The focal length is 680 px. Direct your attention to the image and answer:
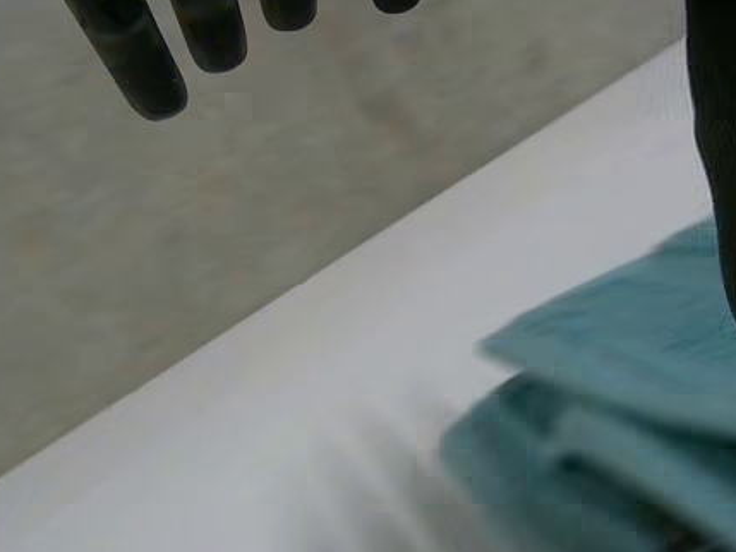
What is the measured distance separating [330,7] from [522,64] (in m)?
0.20

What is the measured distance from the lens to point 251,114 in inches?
24.44

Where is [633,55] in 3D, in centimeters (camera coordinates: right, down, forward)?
(28.9, -24.0, 70.6)

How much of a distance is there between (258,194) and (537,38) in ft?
1.07

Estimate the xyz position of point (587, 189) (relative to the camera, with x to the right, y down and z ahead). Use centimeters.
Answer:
(17.1, -6.8, 51.3)

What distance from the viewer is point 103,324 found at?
0.62m

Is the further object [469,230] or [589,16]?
[589,16]

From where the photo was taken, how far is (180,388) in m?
0.58

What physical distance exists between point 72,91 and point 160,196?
111 millimetres

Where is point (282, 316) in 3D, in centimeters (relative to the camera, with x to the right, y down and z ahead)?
(-7.5, 3.6, 60.8)

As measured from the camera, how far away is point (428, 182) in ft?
2.21

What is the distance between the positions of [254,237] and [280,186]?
54 millimetres

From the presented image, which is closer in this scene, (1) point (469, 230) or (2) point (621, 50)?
(1) point (469, 230)

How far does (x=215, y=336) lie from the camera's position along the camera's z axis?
646 mm

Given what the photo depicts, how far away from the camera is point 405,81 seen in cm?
65.1

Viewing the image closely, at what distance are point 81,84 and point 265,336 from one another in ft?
0.87

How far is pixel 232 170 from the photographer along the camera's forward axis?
0.62 m

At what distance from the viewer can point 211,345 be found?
0.63m

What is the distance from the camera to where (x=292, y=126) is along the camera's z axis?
0.63 metres

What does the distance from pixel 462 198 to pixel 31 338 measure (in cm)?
40.1
